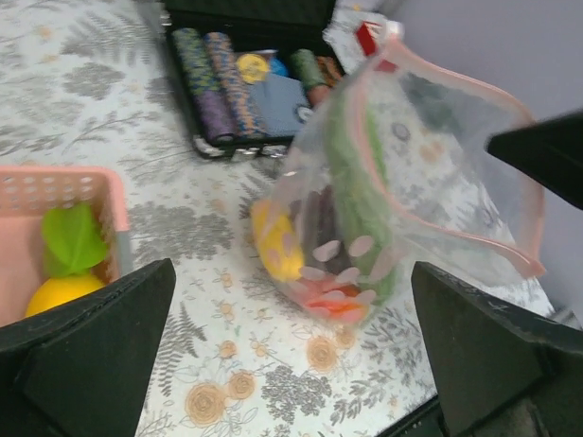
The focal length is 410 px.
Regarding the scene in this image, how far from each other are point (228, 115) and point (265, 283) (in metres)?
0.216

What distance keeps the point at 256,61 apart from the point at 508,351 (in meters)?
0.598

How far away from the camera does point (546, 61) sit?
697 mm

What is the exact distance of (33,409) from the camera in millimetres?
71

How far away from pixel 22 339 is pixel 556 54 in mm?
845

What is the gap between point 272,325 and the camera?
18.52 inches

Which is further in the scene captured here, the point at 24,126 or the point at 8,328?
the point at 24,126

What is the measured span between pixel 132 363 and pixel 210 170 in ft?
1.403

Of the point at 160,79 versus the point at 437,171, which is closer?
the point at 437,171

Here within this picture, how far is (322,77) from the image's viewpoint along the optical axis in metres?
0.638

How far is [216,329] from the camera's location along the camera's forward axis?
0.440m

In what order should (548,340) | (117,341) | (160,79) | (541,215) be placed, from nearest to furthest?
(548,340)
(117,341)
(541,215)
(160,79)

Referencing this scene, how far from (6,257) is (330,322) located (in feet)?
1.154

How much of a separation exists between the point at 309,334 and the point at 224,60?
379 millimetres

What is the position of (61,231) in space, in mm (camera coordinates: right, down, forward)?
(-196, 11, 349)

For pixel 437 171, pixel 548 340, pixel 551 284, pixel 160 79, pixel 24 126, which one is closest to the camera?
pixel 548 340

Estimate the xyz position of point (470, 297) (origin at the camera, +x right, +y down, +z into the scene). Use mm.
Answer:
(46, 20, 104)

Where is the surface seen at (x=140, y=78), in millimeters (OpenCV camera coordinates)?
(-199, -185, 537)

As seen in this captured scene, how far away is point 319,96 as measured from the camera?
618mm

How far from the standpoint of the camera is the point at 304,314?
49.5 centimetres

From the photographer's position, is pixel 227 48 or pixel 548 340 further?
pixel 227 48

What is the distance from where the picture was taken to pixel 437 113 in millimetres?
292

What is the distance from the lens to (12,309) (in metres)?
0.365
